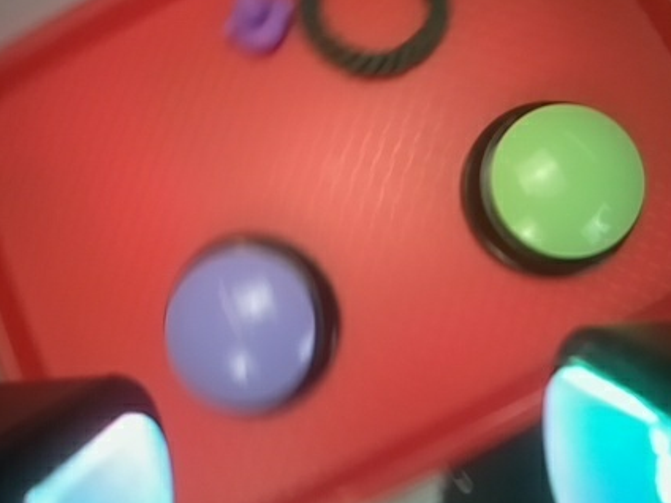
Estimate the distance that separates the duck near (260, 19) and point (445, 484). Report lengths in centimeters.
about 26 centimeters
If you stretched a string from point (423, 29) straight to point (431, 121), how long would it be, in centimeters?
about 5 centimeters
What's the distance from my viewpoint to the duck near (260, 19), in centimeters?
about 28 centimeters
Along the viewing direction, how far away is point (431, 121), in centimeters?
about 27 centimeters
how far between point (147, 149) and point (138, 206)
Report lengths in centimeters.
about 3 centimeters
